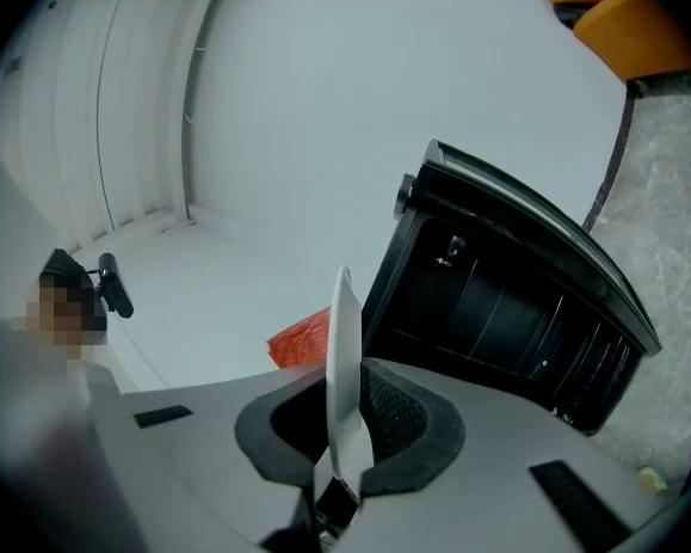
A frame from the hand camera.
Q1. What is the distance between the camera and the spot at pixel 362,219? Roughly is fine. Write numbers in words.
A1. ninety-four centimetres

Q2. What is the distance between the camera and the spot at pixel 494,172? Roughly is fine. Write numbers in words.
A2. thirty-eight centimetres

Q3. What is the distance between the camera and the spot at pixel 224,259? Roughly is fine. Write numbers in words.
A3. one hundred eleven centimetres

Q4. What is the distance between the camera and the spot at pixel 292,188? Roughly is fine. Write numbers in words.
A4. ninety-seven centimetres

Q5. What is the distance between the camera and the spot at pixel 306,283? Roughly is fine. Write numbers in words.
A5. one hundred twelve centimetres

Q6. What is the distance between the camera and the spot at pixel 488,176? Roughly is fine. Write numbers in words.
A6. thirty-eight centimetres

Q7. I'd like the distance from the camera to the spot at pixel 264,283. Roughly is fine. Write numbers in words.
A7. one hundred three centimetres

